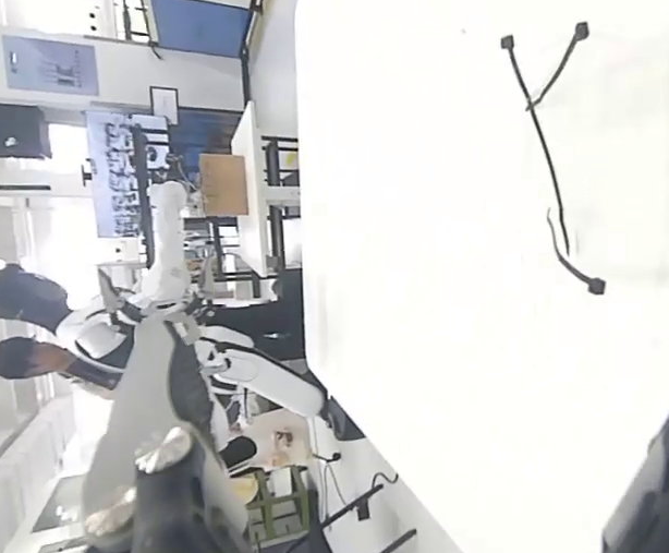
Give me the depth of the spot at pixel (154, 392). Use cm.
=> 10.6 centimeters
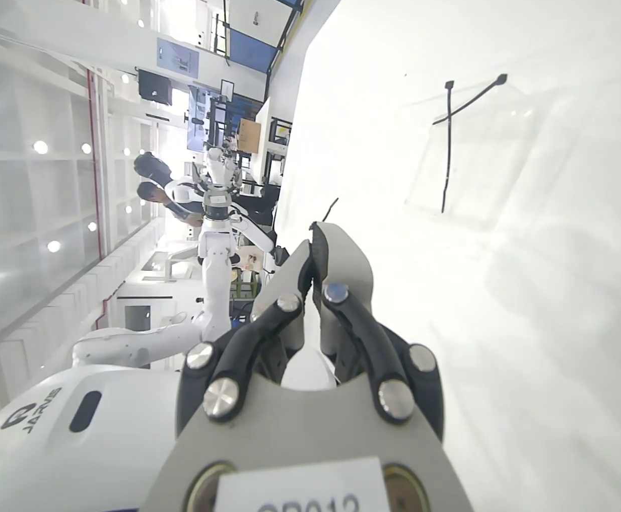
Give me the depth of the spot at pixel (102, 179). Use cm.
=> 455.1 centimeters
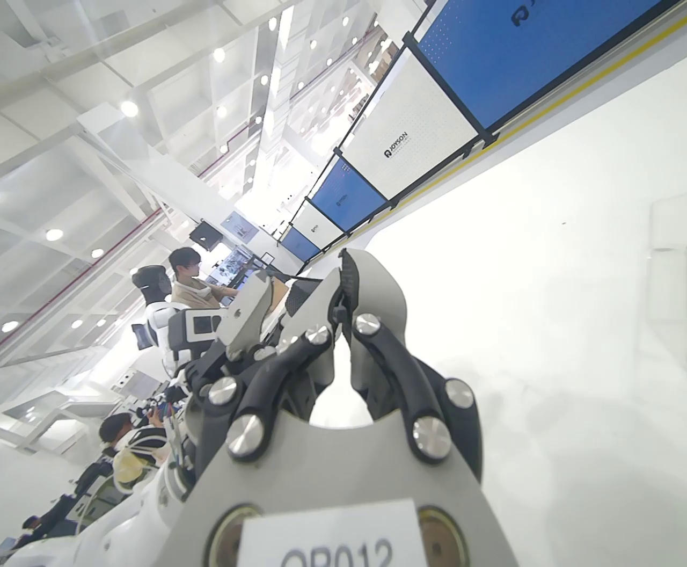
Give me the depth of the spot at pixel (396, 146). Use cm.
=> 263.7 centimeters
